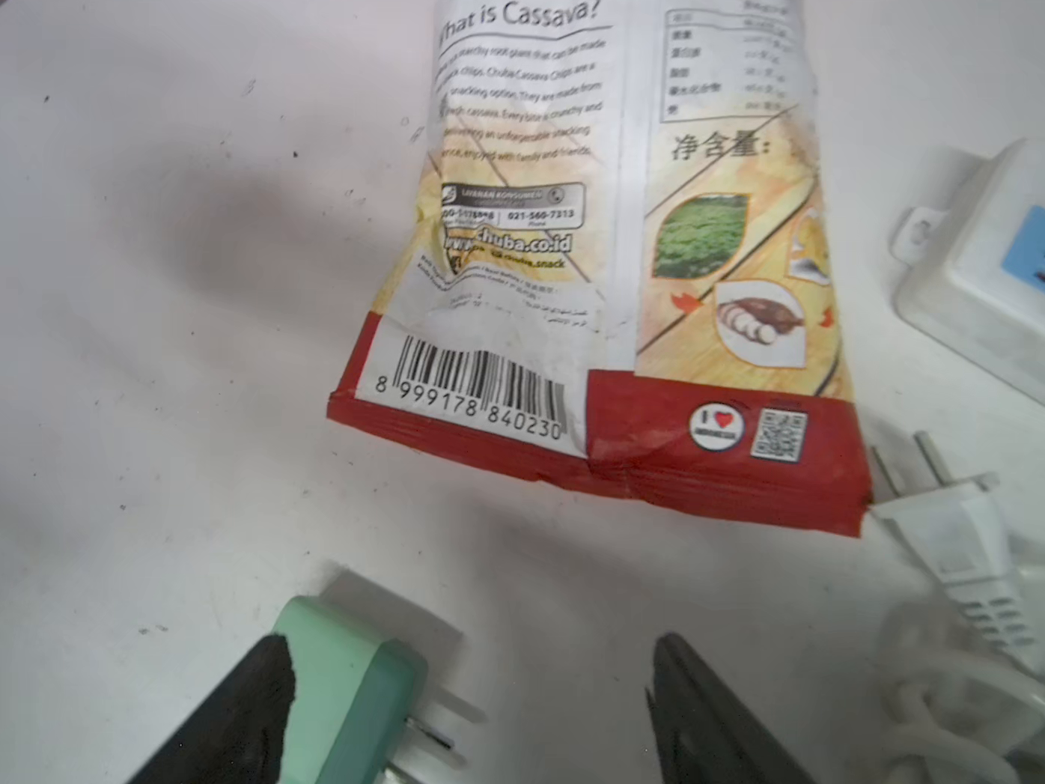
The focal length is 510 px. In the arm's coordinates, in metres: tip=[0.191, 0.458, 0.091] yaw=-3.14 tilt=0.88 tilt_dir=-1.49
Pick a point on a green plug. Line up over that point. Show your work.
Green plug: pixel (354, 714)
Where the gripper would land: (489, 635)
Offset right in the image ≈ -0.036 m
Offset up in the image ≈ -0.017 m
Image right, in the arm's axes = (cos(yaw), sin(yaw)) = (cos(-3.14), sin(-3.14)) = (-1.000, -0.002)
Image up, in the arm's axes = (-sin(yaw), cos(yaw)) = (0.002, -1.000)
Move = offset right × image right + offset up × image up = -0.036 × (-1.000, -0.002) + (-0.017) × (0.002, -1.000) = (0.036, 0.017) m
Goal = tip + move = (0.191, 0.458) + (0.036, 0.017) = (0.227, 0.475) m
Distance to move = √(0.036² + 0.017²) = 0.040 m
Lined up before moving (within 0.02 m)? 0.040 ≥ 0.02, so no
